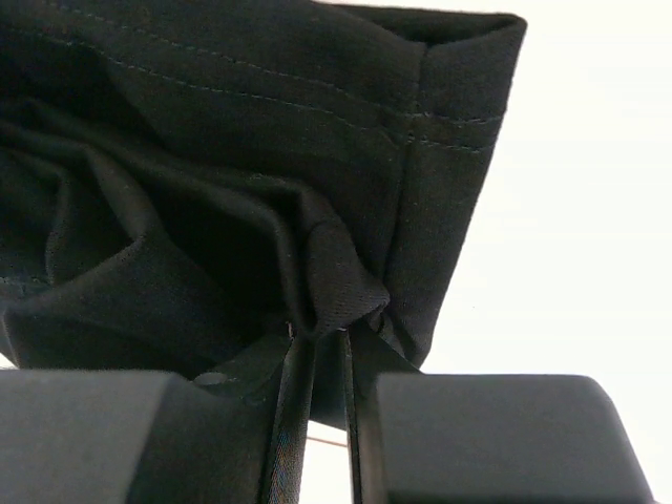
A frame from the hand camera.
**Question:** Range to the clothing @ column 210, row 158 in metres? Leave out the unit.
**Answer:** 0.123

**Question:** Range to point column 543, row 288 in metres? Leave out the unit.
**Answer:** 0.122

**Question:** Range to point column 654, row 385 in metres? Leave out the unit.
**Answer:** 0.146

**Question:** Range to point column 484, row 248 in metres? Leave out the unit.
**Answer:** 0.118

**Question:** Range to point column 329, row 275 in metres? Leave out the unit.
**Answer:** 0.116

